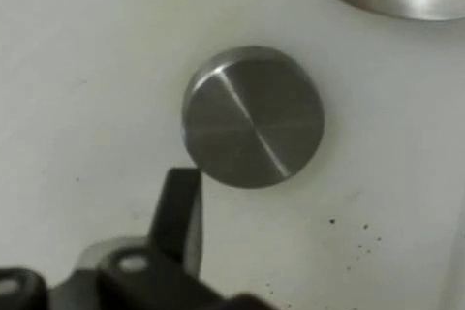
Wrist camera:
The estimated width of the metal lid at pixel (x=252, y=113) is 4.4cm.
